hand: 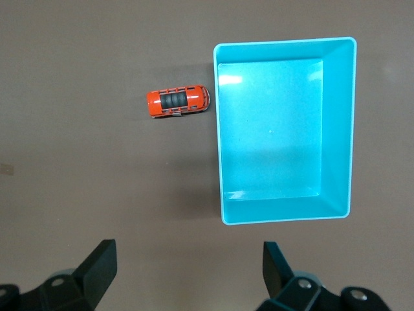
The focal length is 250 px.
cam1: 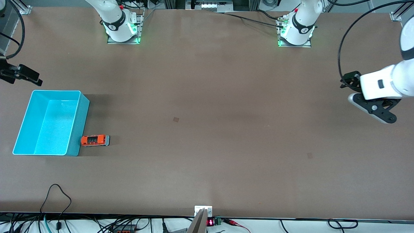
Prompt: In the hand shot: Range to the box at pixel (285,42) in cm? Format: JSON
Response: {"estimate_cm": 40.0}

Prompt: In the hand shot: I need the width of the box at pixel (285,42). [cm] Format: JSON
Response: {"estimate_cm": 25.3}

